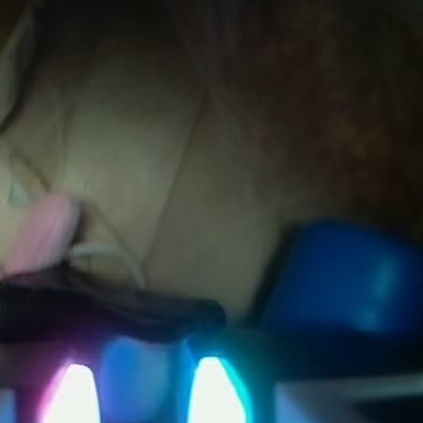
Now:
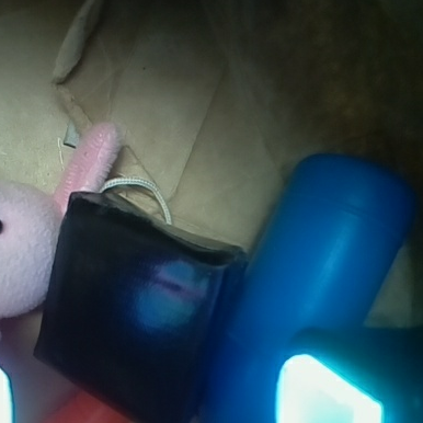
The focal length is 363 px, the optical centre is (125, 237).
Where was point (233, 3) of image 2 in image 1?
[212, 14]
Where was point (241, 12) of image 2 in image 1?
[222, 25]
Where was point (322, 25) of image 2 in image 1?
[326, 44]
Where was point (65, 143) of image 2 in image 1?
[10, 201]
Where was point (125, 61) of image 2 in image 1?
[79, 94]
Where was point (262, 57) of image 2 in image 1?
[249, 81]
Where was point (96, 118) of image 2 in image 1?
[47, 171]
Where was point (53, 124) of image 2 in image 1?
out of view
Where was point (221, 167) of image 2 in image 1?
[204, 218]
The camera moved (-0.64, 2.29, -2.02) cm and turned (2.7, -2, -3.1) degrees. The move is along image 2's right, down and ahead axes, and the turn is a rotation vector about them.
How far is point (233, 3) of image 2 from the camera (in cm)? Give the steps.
Same point in image 1: (212, 14)
Lens distortion: too large to triangulate
Depth by eye ≈ 10.6 cm
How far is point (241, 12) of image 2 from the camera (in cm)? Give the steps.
Same point in image 1: (222, 25)
Lens distortion: too large to triangulate
Depth by eye ≈ 10.6 cm
